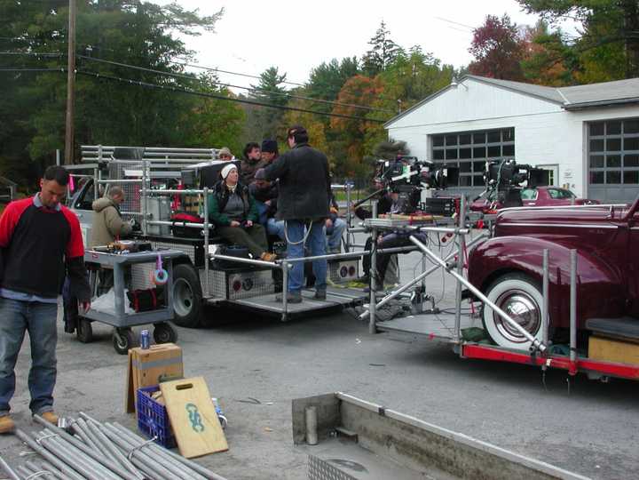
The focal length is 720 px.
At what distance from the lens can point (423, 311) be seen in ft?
27.5

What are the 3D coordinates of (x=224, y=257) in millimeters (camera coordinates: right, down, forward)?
(-1171, 212, 8836)

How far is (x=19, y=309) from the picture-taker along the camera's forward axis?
5.73 meters

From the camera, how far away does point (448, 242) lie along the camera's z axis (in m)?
7.91

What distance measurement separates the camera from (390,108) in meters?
57.3

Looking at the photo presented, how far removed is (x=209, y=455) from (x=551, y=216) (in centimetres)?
392

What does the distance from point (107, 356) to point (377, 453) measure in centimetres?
425

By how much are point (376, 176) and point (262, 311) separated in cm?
211

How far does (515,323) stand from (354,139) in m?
60.3

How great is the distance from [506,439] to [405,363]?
2.40 m

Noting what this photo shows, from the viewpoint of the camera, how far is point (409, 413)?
233 inches

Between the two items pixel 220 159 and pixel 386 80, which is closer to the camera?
pixel 220 159

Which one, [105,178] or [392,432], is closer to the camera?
[392,432]

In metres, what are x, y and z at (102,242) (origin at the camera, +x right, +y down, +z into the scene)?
(-2.97, 0.03, 9.84)

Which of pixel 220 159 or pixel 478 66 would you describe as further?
pixel 478 66

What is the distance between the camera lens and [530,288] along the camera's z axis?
648 cm

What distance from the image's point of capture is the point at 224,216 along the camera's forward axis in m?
9.29

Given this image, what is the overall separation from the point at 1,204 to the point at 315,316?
40.7m

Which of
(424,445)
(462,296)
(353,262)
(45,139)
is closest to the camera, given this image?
(424,445)

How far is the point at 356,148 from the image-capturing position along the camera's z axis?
65.2 metres

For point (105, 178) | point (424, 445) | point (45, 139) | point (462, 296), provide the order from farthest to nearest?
1. point (45, 139)
2. point (105, 178)
3. point (462, 296)
4. point (424, 445)

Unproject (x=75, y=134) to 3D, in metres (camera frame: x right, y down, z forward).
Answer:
(-13.35, -5.76, 39.44)

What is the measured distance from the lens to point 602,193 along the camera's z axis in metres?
29.6
